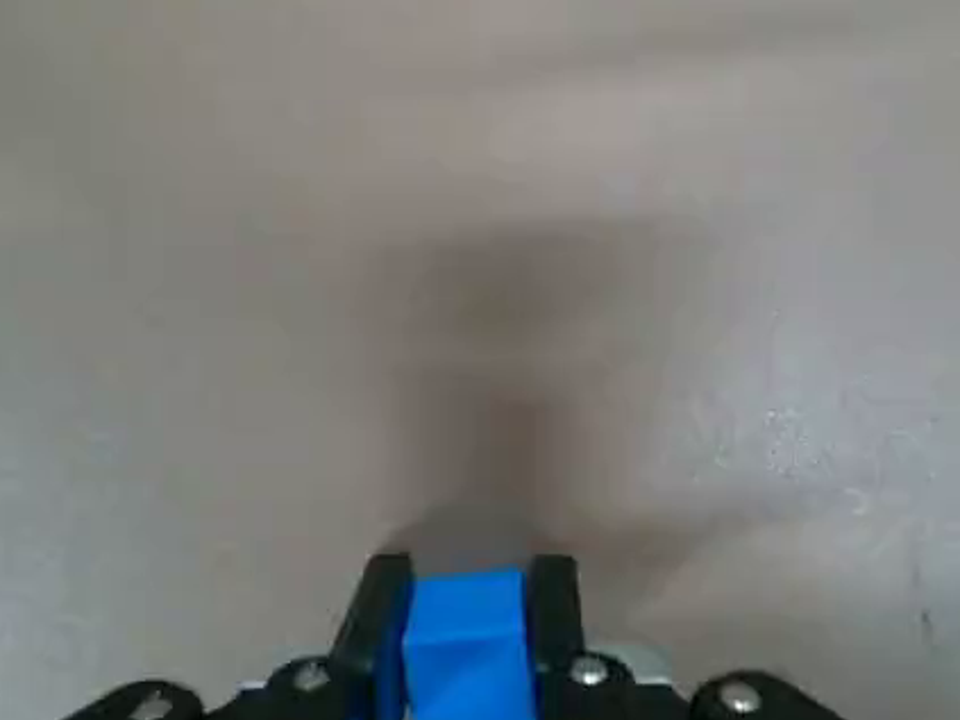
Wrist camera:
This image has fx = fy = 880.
* **the blue cube at pixel (470, 702) from fingertips, gripper axes:** 0 mm left, 5 mm down, 26 mm back.
